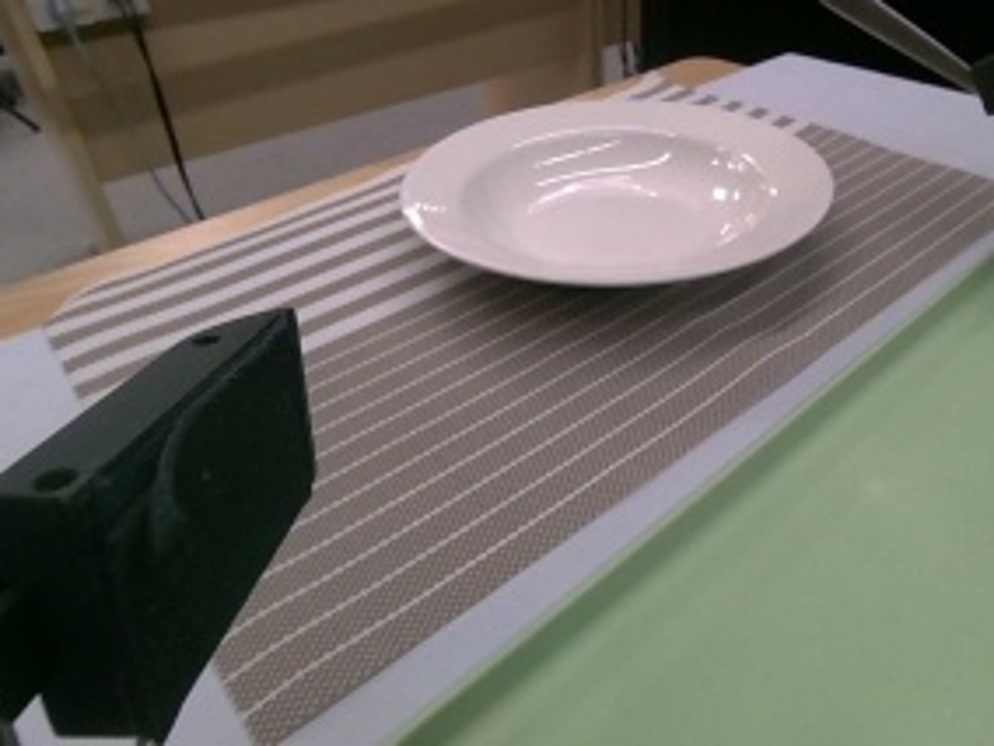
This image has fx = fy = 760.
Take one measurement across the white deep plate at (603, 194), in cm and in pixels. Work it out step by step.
True size ≈ 20.3 cm
Edge pixels: (404, 194), (831, 194)
Size in pixels = 831 − 404 = 427 px
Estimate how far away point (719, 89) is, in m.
0.586
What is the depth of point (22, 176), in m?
2.323
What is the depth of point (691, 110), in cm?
45.2
